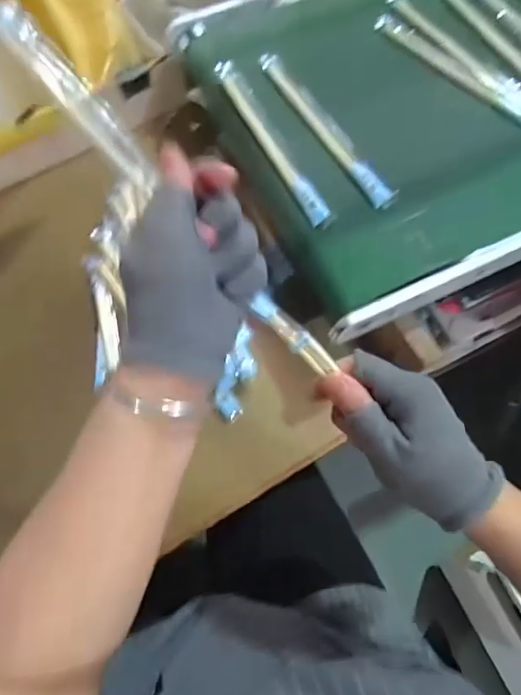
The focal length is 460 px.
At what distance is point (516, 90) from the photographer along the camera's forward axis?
50.6 centimetres

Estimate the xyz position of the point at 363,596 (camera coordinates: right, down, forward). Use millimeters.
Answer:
(105, 254, 472)

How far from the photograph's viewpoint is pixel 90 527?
23.6cm

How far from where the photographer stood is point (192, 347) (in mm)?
245

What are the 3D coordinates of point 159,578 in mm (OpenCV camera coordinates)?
(-128, 292, 586)

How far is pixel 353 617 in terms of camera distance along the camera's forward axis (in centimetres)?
44.8

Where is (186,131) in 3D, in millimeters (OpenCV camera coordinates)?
(-101, -294, 633)

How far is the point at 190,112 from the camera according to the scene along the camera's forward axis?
62.3 cm

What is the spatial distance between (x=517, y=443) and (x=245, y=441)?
0.826 m

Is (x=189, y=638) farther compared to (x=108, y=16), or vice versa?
(x=108, y=16)

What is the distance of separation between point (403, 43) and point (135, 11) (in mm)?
506

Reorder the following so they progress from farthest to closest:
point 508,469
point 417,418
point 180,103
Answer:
point 508,469, point 180,103, point 417,418

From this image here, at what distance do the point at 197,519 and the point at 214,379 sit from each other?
0.877ft

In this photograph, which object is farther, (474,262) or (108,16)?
(108,16)

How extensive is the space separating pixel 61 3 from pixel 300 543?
0.740 meters

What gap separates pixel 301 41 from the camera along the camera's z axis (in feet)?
1.927

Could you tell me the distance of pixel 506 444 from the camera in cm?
107.2

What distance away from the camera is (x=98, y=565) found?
0.768 feet

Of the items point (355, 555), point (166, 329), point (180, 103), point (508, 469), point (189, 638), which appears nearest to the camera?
point (166, 329)

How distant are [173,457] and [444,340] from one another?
443 millimetres

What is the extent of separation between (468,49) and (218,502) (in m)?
0.582

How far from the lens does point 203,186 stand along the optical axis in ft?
0.867

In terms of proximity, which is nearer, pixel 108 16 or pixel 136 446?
pixel 136 446
